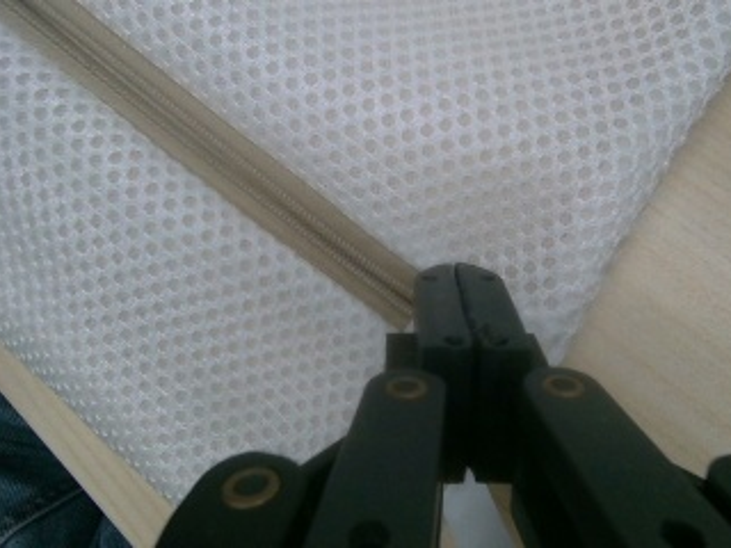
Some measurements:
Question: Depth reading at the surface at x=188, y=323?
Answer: 10.5 cm.

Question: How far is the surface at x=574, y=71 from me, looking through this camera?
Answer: 9.4 cm.

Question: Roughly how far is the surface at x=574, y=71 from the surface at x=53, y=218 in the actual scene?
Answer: 11.2 cm.

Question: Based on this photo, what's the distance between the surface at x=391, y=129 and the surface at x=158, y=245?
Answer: 5.4 cm.

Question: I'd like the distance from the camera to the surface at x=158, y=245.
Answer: 10.7 cm.

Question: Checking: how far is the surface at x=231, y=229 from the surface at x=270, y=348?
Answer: 2.6 cm.

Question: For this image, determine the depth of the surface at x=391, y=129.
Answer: 10.0 cm.

